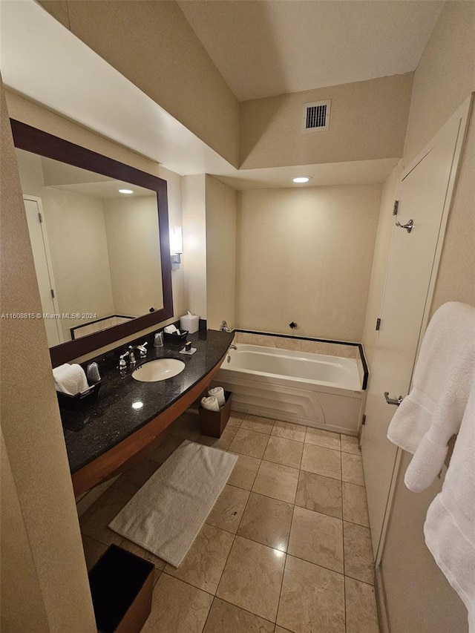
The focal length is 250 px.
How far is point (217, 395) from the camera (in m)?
2.361
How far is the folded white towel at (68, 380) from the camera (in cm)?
124.8
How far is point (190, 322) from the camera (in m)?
2.344
